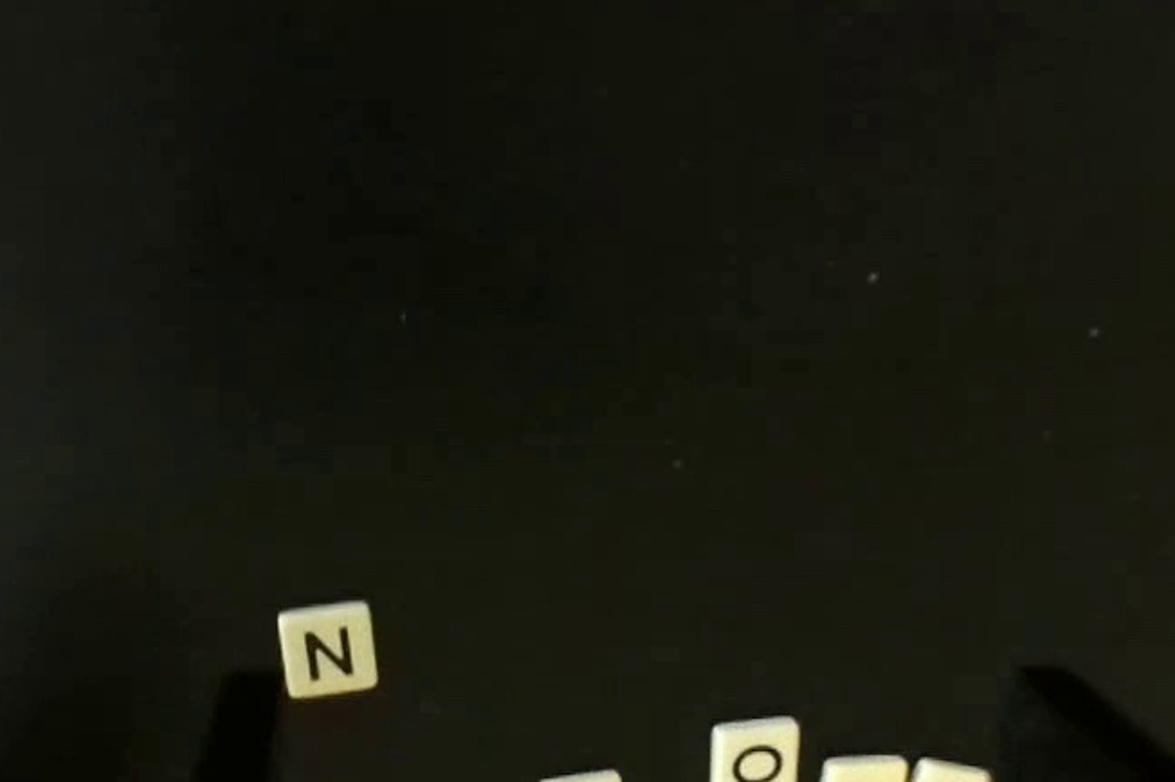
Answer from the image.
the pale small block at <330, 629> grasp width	1.9 cm
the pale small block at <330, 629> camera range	27.6 cm
